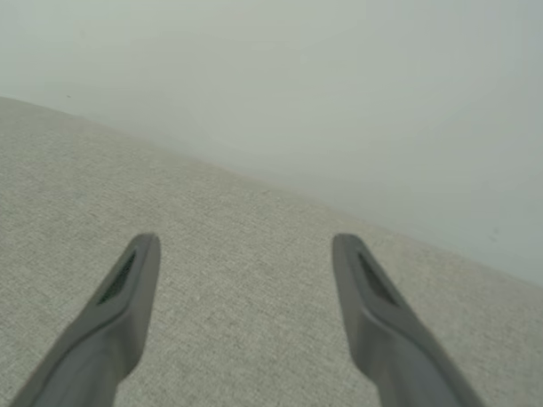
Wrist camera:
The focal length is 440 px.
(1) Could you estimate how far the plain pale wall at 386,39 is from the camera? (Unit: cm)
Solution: 41.5 centimeters.
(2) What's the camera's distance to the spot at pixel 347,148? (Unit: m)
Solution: 0.481 meters.
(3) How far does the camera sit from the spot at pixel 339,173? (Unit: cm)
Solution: 49.7 centimeters.
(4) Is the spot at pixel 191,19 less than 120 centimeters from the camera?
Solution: Yes.
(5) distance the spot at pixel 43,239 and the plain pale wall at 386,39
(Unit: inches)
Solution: 13.4 inches.
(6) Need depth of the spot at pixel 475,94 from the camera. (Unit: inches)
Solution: 15.7 inches.
